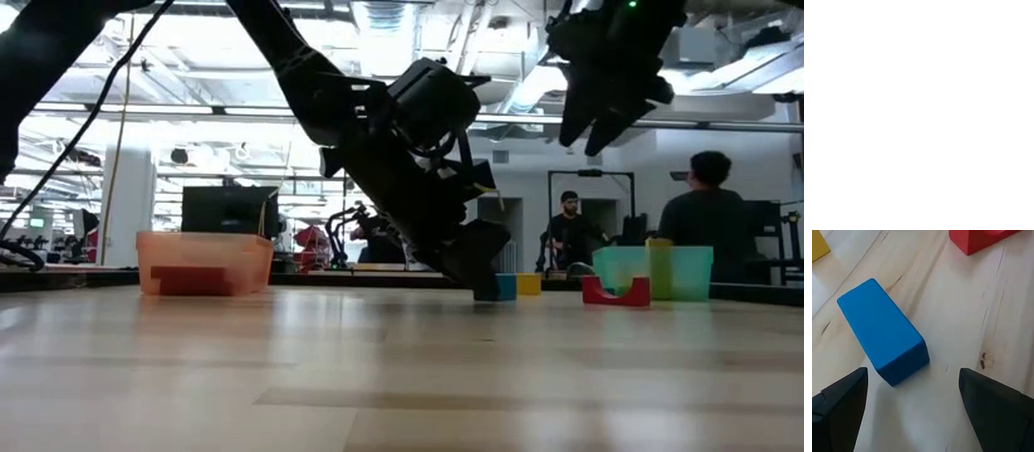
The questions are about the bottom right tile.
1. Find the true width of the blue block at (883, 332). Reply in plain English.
About 2.9 cm across.
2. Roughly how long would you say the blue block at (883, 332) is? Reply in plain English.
My estimate is 6.6 cm.
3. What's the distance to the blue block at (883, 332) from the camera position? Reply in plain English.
10.9 cm or so.
